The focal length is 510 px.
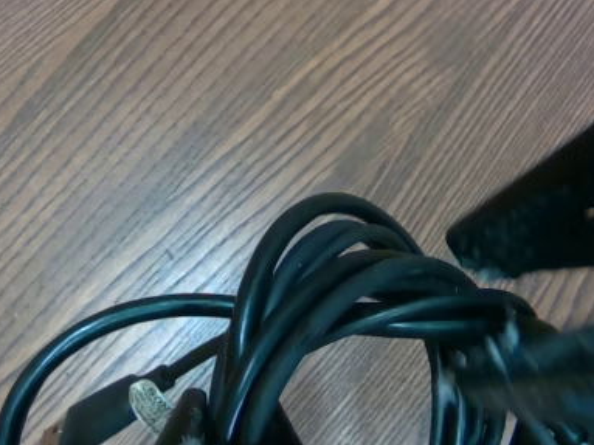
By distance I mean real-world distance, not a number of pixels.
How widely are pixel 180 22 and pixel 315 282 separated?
262 mm

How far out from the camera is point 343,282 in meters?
0.092

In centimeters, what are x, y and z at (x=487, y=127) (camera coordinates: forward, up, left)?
(29.9, 5.3, -10.6)

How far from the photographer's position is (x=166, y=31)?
0.987 ft

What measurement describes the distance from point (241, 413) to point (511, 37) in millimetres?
317

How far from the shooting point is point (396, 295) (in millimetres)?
98

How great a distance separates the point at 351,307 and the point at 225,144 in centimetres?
19.9

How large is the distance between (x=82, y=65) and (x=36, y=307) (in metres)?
0.144

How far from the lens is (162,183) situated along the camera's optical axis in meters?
0.264

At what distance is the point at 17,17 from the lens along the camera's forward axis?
0.294 metres

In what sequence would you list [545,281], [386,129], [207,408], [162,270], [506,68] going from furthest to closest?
[506,68] → [386,129] → [545,281] → [162,270] → [207,408]

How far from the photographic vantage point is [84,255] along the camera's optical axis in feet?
0.805

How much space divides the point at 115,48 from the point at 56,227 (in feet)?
0.379

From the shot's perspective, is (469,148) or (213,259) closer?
(213,259)

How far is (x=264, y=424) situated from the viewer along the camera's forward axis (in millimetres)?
76

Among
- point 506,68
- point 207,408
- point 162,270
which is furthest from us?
point 506,68

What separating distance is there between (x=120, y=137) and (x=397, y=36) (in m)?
0.177

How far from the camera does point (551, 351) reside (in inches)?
3.20

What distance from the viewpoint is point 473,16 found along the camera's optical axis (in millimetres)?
328

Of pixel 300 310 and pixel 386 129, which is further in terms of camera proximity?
pixel 386 129

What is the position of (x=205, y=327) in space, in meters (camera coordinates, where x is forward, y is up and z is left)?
(0.240, -0.051, 0.045)

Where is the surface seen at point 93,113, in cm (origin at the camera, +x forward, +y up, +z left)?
(27.5, 6.1, 11.5)

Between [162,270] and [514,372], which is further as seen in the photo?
[162,270]
